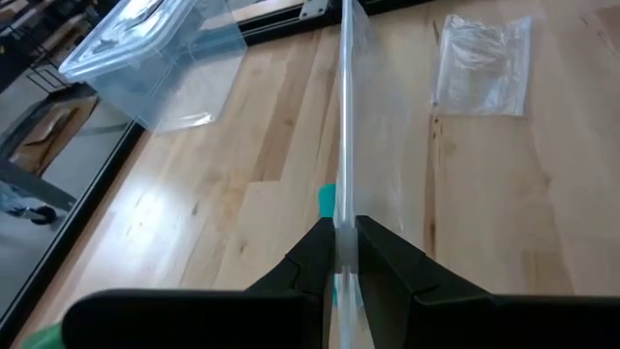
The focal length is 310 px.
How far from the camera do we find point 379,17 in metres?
0.516

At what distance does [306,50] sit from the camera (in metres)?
0.538

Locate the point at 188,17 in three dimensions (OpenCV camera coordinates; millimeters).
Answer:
(-185, -238, 465)

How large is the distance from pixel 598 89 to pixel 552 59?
2.41 inches

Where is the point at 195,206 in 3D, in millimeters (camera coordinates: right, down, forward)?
(-154, 40, 413)

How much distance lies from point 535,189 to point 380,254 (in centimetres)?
26.6

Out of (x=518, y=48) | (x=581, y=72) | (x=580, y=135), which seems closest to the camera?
(x=580, y=135)

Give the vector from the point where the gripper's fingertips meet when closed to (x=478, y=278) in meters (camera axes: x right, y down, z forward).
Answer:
(0.123, 0.062, 0.139)

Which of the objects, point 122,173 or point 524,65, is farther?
point 122,173

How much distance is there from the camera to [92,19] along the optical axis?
2.261 metres

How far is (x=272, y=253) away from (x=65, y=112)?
1.892 meters

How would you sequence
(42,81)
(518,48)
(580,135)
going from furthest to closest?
1. (42,81)
2. (518,48)
3. (580,135)

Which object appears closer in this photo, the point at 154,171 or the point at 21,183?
the point at 154,171

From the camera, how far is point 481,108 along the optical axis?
33.9 cm

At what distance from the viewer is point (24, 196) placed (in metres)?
1.480

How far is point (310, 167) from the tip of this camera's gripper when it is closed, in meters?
0.273

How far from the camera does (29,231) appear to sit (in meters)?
1.998

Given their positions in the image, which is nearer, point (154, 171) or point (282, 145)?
point (282, 145)

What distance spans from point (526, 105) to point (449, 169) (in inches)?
4.31

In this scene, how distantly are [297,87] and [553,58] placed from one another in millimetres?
322

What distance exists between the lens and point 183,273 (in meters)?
0.357

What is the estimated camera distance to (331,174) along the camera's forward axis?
363 millimetres

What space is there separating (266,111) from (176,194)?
6.96 inches

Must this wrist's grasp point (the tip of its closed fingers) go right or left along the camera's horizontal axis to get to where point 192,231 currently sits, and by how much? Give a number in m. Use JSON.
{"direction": "left", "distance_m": 0.159}

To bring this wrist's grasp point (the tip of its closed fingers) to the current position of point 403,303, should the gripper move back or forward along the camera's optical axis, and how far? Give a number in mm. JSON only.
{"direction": "back", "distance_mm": 47}

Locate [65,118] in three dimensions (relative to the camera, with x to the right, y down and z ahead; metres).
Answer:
(-1.305, -0.307, 1.641)

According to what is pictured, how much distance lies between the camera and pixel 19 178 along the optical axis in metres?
1.403
